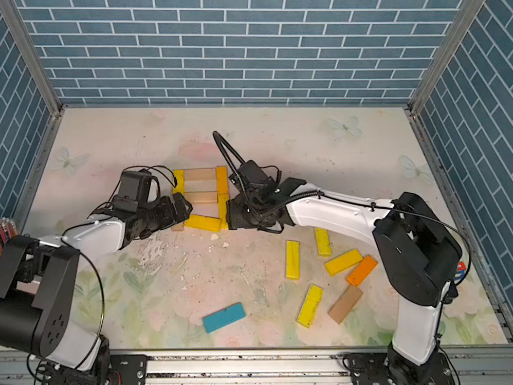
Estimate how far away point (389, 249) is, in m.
0.49
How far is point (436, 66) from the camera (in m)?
1.12
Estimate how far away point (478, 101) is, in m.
0.98
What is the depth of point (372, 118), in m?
1.23
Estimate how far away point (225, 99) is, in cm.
127.1
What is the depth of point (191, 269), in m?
0.90
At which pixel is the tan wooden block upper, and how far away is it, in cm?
(193, 178), 106.0 cm
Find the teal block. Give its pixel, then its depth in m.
(218, 319), 0.819 m
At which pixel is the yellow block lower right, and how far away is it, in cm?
(307, 312), 82.7 cm
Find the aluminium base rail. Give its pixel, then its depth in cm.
(170, 378), 76.0 cm
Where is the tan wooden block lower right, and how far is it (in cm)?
(345, 304), 84.3 cm
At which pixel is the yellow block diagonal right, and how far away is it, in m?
(347, 260), 0.905 m
